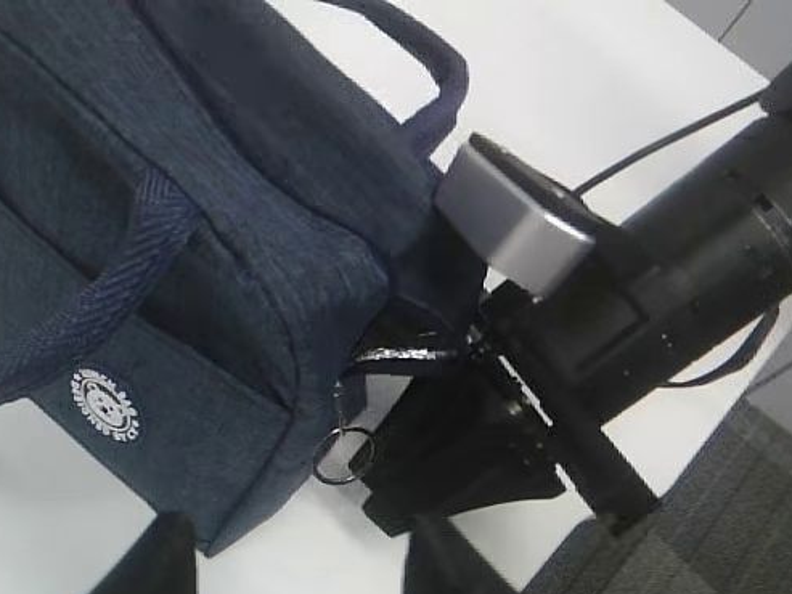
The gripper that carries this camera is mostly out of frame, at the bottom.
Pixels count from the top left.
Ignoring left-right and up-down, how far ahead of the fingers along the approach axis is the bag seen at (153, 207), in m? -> That'd be 0.111 m.
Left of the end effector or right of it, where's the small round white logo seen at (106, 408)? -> For the small round white logo seen at (106, 408), it's left.
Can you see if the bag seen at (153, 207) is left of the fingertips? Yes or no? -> yes
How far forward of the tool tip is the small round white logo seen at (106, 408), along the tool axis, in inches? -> The small round white logo seen at (106, 408): 7.5 in.
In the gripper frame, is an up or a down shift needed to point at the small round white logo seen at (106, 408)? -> In the tool frame, pointing straight at the small round white logo seen at (106, 408) requires the gripper to move down.
